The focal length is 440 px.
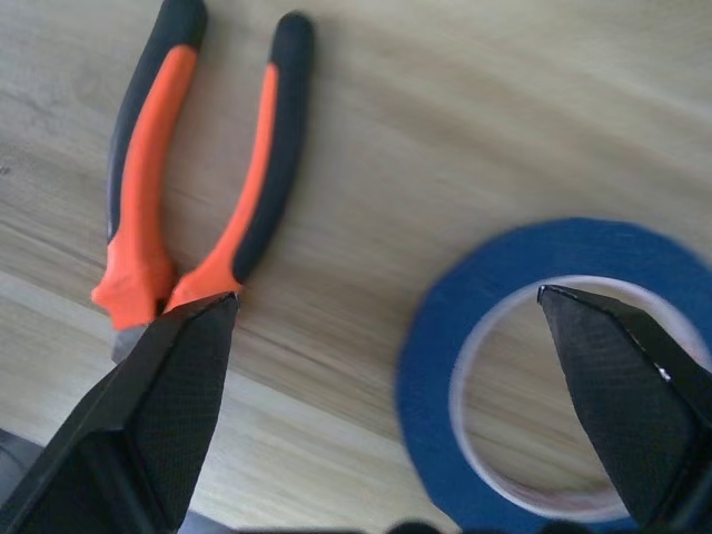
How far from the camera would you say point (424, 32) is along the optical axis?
0.133 m

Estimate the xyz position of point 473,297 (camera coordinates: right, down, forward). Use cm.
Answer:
(3.9, 1.0, 13.7)

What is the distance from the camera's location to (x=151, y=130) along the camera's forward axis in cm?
12.3

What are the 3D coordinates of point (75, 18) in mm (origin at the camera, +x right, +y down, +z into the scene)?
(-84, -76, 132)

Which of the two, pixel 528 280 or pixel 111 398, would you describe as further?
pixel 528 280

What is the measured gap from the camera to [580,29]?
13.2 cm

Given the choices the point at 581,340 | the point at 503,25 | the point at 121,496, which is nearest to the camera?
the point at 121,496

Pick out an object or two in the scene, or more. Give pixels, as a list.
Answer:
- blue tape (556, 367)

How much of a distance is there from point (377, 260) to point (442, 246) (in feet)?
0.068

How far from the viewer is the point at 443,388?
14.0 centimetres

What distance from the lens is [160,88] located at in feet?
0.400

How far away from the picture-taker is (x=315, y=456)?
0.485 feet

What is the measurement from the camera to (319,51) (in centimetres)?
13.3

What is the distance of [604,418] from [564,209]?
0.249 ft

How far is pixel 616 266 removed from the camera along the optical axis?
0.136 metres

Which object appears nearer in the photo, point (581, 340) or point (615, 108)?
point (581, 340)

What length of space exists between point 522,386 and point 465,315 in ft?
0.102

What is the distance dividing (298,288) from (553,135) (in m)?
0.093
